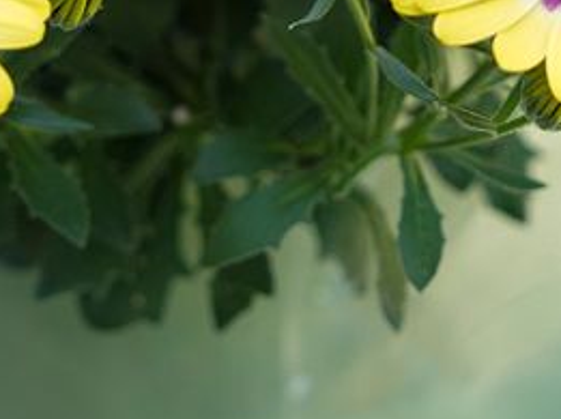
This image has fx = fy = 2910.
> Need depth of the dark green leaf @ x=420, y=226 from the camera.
approximately 424 millimetres
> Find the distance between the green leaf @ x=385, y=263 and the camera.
approximately 442 millimetres
